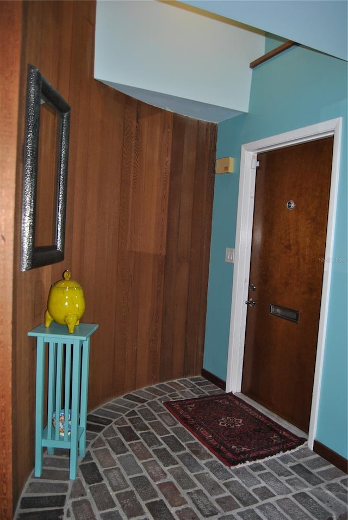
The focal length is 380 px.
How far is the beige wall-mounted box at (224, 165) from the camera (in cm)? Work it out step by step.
Opposite edges: (215, 165), (234, 165)
Physical size ~ 15.8 cm
Size in pixels = 234 - 215 = 19 px
Distance from the camera = focal length * physical size / size in pixels = 380 * 15.8 / 19 = 316.0 cm
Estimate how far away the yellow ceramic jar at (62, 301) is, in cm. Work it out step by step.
Opposite edges: (69, 270), (56, 323)
Physical size ~ 29.0 cm
Size in pixels = sqrt((69 - 56)**2 + (323 - 270)**2) = 55 px
Distance from the camera = focal length * physical size / size in pixels = 380 * 29.0 / 55 = 200.4 cm
